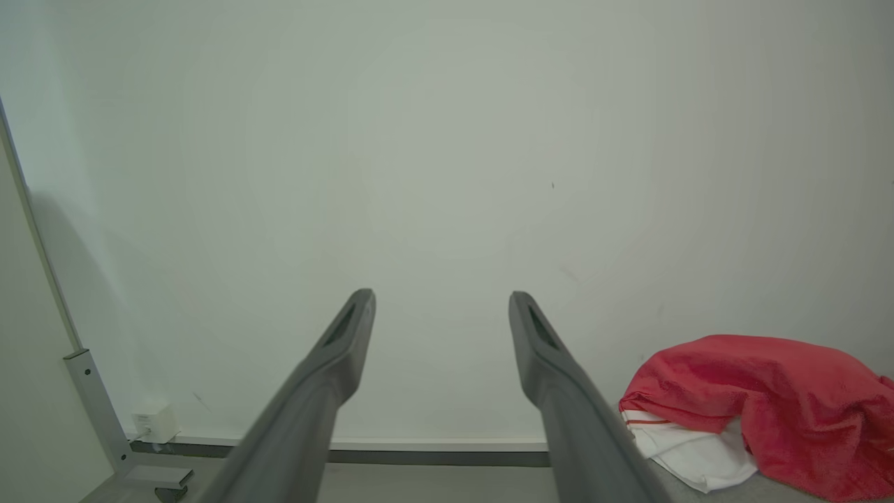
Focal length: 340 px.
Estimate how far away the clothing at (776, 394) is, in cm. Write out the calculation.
Physical size ≈ 10.8 cm
Edge pixels: (753, 456), (798, 341)
Size in pixels = √((798 − 753)² + (456 − 341)²) = 123 px
Distance from the camera = focal length × physical size ÷ size in pixels = 340 × 10.8 ÷ 123 = 29.9 cm
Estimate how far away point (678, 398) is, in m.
0.33
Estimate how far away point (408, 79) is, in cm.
57.7
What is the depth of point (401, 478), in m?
0.76
